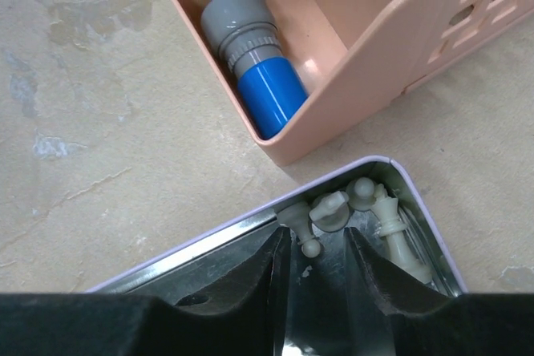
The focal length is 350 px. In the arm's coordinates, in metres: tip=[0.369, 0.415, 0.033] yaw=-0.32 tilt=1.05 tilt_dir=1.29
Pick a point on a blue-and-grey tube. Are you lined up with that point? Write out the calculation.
Blue-and-grey tube: at (258, 71)
Where the gripper would land if it went straight down: (317, 234)
Gap right in the image ≈ -0.023 m
Gap up in the image ≈ 0.067 m
Image right, in the arm's axes = (cos(yaw), sin(yaw)) = (cos(-0.32), sin(-0.32)) = (0.949, -0.315)
Image up, in the arm's axes = (-sin(yaw), cos(yaw)) = (0.315, 0.949)
Move = gap right × image right + gap up × image up = -0.023 × (0.949, -0.315) + 0.067 × (0.315, 0.949) = (-0.001, 0.071) m
Goal = tip + move = (0.369, 0.415) + (-0.001, 0.071) = (0.368, 0.486) m
Length of the move = √((-0.001)² + 0.071²) = 0.071 m
Lined up (within 0.02 m)? 0.071 ≥ 0.02, so no
